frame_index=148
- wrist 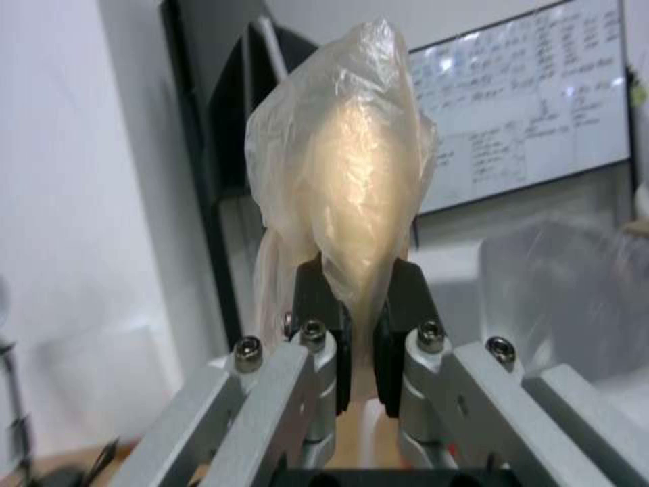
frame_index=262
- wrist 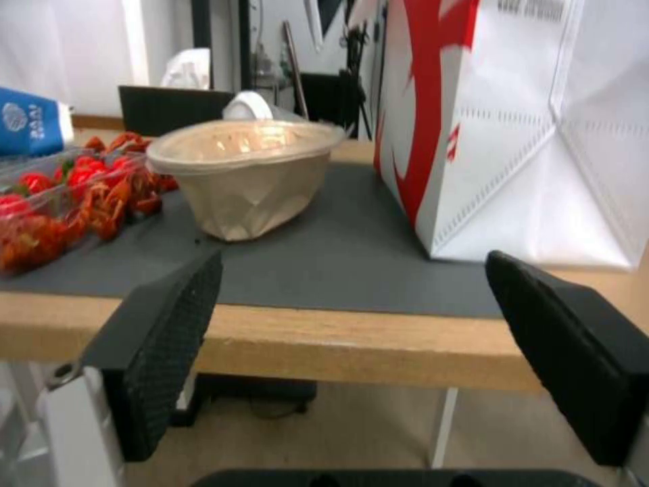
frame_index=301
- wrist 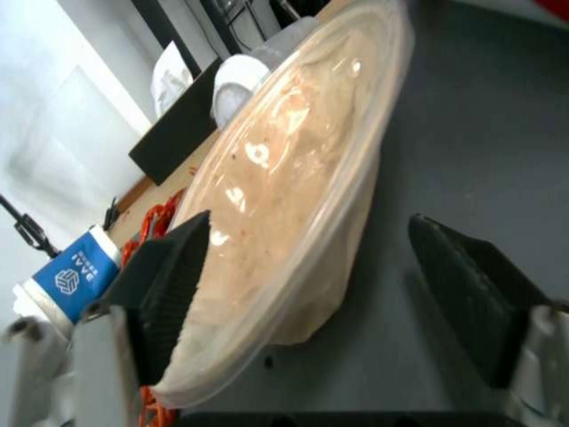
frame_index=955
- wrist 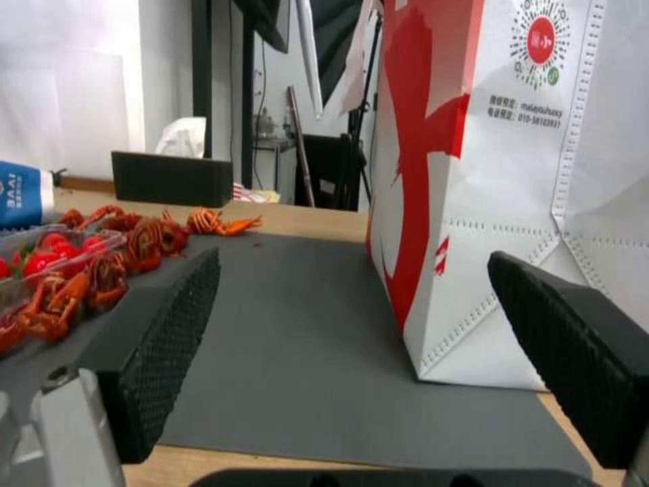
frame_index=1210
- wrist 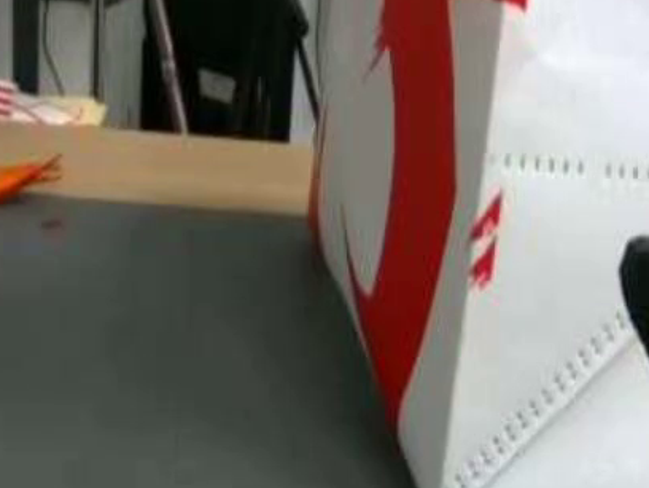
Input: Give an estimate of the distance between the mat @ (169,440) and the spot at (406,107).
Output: 125 mm
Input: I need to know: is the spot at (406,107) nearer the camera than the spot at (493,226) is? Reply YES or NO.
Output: NO
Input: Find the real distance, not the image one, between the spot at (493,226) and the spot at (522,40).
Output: 40 mm
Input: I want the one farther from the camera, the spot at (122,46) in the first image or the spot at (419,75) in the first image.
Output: The spot at (419,75) in the first image
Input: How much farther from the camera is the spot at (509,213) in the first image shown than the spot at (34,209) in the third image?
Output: 1712 mm
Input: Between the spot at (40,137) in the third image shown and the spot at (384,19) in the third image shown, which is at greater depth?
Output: The spot at (40,137) in the third image shown
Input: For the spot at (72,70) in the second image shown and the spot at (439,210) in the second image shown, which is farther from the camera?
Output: The spot at (72,70) in the second image shown
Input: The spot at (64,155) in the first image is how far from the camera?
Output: 742 mm
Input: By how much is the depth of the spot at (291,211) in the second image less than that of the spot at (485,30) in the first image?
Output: 1853 mm
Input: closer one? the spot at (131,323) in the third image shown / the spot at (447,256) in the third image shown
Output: The spot at (131,323) in the third image shown
